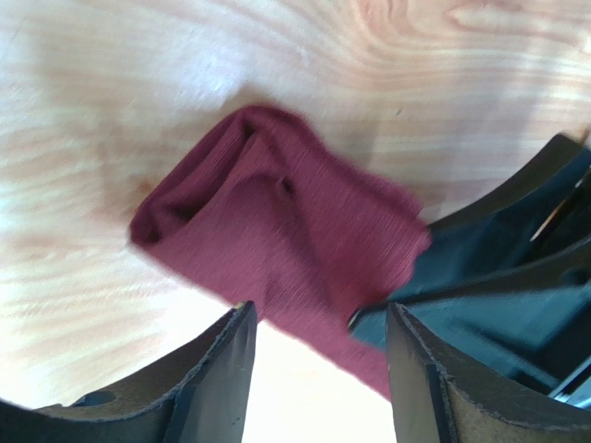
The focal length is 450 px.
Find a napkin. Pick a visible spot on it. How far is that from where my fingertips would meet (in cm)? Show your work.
Where the fingertips would meet: pixel (320, 313), depth ≈ 14.9 cm
Napkin: pixel (280, 224), depth ≈ 18.4 cm
Ahead = object depth − fingertip depth = 18.4 − 14.9 = 3.5 cm
Right of the fingertips ≈ -1.7 cm
Down from the fingertips ≈ -3.1 cm
Distance = √(ahead² + right² + down²) = √(3.5² + (-1.7)² + (-3.1)²) = 5.0 cm
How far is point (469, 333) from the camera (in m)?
0.17
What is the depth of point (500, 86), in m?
0.25
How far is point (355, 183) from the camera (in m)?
0.18
